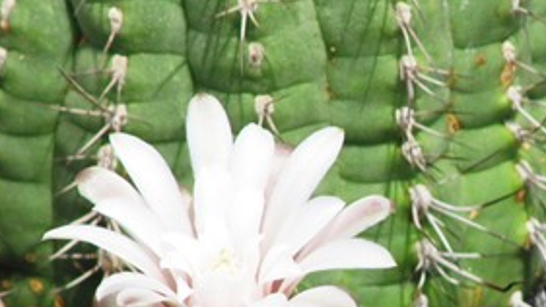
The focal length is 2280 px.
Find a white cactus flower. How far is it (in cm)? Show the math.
Location: (228, 239)
Endpoints: (49, 232), (391, 259)
Size in the image = √((391 - 49)² + (259 - 232)²) = 343 px
Real size ≈ 5.3 cm
Distance from the camera = focal length × real size / size in the image = 2280 × 5.3 / 343 = 35.2 cm
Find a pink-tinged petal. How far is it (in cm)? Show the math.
Location: (111, 245)
Endpoints: (53, 228), (164, 276)
Size in the image = √((164 - 53)² + (276 - 228)²) = 121 px
Real size ≈ 1.8 cm
Distance from the camera = focal length × real size / size in the image = 2280 × 1.8 / 121 = 33.9 cm
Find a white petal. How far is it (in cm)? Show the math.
Location: (152, 181)
Endpoints: (121, 135), (187, 232)
Size in the image = √((187 - 121)² + (232 - 135)²) = 117 px
Real size ≈ 1.8 cm
Distance from the camera = focal length × real size / size in the image = 2280 × 1.8 / 117 = 35.1 cm
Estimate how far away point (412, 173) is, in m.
0.411
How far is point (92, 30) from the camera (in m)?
0.397
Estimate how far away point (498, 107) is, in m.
0.420
